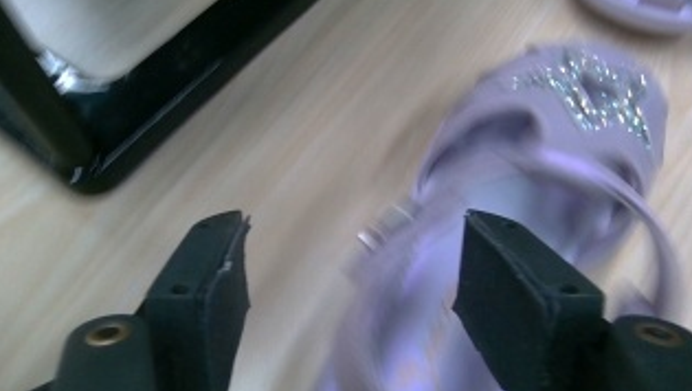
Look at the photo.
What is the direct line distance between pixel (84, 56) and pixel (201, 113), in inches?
2.4 inches.
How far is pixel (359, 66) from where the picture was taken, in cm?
21.6 centimeters.
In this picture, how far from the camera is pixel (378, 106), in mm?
206 millimeters.
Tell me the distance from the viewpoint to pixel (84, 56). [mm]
203 millimeters.
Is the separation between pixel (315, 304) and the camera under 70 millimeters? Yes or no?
No.
